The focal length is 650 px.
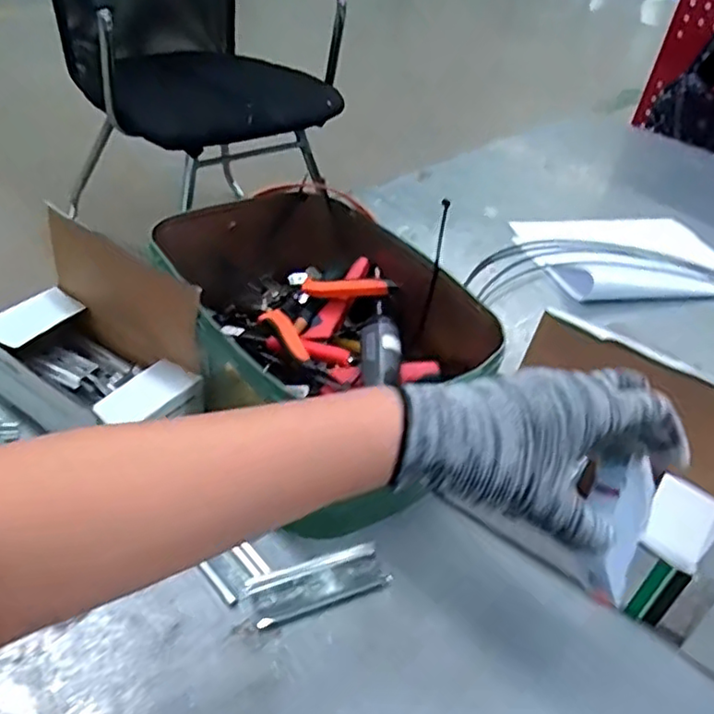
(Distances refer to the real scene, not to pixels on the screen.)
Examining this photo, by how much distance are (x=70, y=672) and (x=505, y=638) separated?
0.967 ft

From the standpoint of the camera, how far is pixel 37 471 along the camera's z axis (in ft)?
0.878

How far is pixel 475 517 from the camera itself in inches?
21.98

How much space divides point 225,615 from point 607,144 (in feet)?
3.930

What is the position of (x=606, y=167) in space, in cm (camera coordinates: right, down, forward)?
(46.0, -34.9, 120.4)

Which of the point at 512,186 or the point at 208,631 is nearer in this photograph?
the point at 208,631

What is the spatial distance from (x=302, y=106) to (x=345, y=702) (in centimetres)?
113.3

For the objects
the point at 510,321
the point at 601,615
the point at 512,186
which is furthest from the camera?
the point at 512,186

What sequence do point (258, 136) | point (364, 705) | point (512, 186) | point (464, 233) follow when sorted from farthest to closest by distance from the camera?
1. point (258, 136)
2. point (512, 186)
3. point (464, 233)
4. point (364, 705)

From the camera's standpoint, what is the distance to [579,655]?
484 mm

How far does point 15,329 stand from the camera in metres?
0.551

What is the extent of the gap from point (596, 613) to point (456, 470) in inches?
11.42

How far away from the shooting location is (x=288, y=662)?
43.3 cm

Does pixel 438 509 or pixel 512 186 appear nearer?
pixel 438 509

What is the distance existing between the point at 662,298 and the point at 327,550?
1.849 ft

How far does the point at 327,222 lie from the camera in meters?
0.694

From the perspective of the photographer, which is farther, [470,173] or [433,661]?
[470,173]

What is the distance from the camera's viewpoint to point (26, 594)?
0.277 m

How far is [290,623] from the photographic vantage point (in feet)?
1.484

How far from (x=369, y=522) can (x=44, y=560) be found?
0.294m

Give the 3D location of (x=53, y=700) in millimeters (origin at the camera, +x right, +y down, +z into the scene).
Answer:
(-182, 206, 392)

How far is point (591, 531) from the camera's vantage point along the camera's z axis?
0.324 meters

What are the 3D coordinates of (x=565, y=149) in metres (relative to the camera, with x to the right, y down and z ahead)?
(0.403, -0.401, 1.266)
